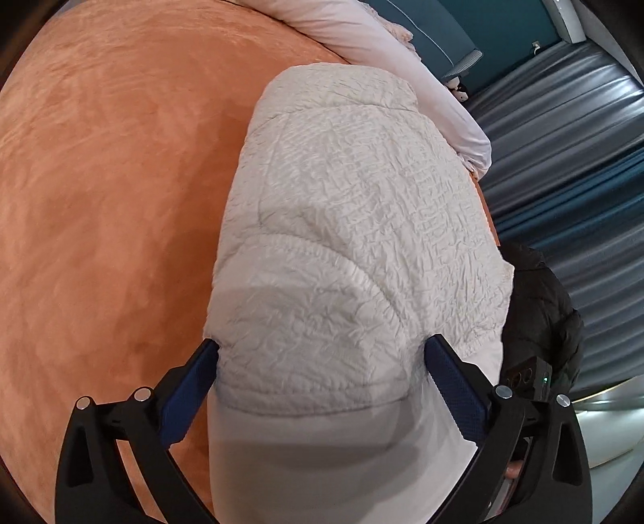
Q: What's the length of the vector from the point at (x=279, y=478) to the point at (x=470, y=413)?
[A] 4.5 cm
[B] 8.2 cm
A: B
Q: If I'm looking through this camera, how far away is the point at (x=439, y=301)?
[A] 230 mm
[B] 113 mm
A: B
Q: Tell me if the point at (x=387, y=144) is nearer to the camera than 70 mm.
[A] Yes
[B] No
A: B
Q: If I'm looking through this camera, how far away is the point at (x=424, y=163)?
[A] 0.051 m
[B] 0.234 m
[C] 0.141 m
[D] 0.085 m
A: C
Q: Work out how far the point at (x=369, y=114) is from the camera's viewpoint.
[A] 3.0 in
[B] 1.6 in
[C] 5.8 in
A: C
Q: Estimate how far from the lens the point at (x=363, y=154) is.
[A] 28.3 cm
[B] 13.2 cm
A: B
